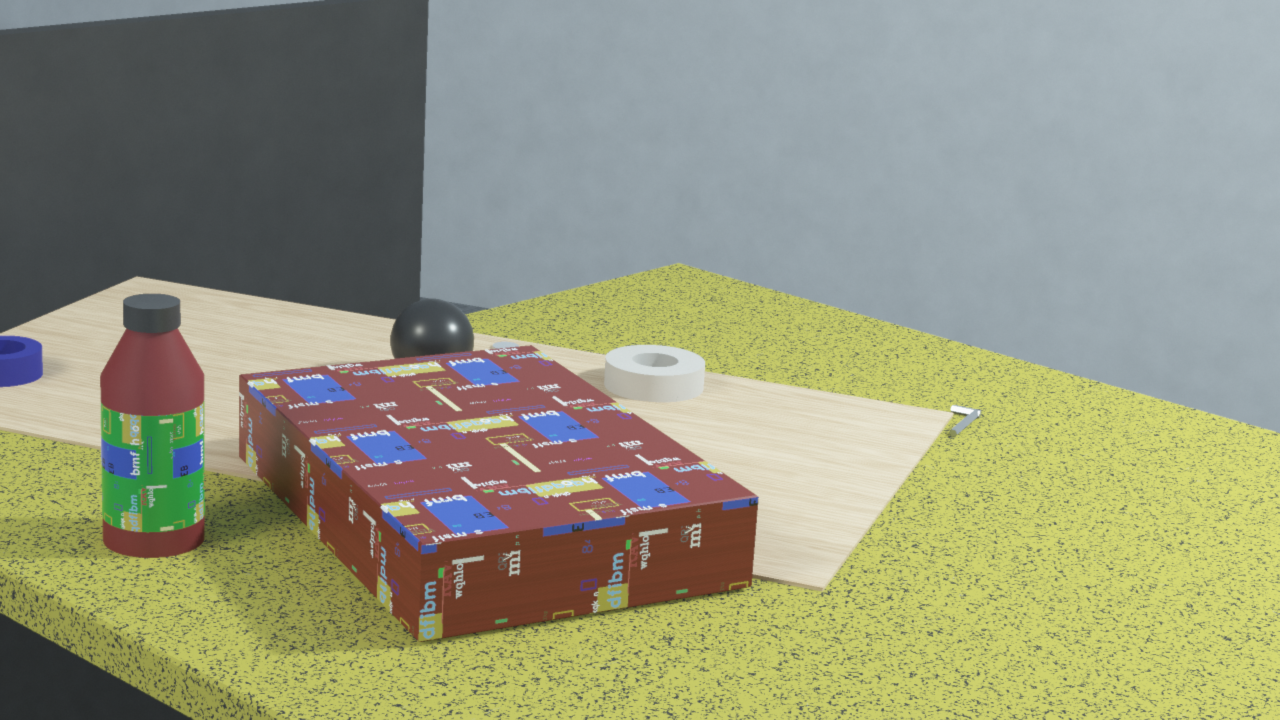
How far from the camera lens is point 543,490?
115.2cm

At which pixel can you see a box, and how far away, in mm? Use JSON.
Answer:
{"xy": [493, 489], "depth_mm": 1149}

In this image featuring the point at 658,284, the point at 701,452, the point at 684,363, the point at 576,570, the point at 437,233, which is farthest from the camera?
the point at 437,233

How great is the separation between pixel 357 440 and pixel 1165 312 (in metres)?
2.596

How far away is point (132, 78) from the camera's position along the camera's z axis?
175.9cm

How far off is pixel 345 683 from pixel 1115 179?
271.7cm

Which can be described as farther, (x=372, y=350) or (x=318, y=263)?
(x=318, y=263)

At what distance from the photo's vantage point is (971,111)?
3.621 m

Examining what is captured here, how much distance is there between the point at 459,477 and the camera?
1163 millimetres

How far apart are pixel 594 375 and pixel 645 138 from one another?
236.2cm

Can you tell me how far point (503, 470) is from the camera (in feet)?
3.862

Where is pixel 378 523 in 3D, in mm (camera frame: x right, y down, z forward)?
(-134, 84, 1123)

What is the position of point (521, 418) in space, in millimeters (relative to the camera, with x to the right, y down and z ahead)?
(-68, 34, 1259)

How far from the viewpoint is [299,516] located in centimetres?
123.3

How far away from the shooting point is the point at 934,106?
364.1 cm

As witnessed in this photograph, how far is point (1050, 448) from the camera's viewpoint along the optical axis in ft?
4.702

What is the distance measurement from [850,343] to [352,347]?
0.371 m

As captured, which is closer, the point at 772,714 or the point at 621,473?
the point at 772,714
